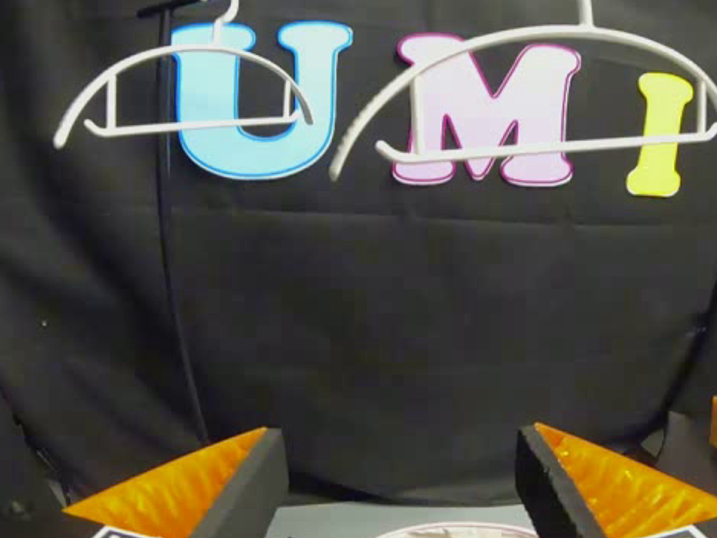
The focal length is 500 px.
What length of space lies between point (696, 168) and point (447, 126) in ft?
1.88

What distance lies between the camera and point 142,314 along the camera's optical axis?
909 mm

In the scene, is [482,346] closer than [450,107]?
No

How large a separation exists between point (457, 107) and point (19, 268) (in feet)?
3.03

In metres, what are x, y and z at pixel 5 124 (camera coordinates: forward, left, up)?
(0.738, 0.706, 0.288)

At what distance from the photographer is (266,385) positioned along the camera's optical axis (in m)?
0.97

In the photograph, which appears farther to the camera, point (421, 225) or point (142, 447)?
point (142, 447)

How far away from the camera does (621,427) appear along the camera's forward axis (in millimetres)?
1088

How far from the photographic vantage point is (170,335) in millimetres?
923

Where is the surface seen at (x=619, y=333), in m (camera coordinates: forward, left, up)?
(0.979, -0.579, -0.181)

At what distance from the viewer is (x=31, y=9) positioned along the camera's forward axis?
66.1cm

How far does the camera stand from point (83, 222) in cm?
82.6

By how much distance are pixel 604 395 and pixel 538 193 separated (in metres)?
0.61

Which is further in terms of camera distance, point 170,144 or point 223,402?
point 223,402

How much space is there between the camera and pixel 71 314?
34.96 inches

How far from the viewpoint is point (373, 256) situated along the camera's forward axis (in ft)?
2.91

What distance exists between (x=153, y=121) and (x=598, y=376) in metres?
1.12
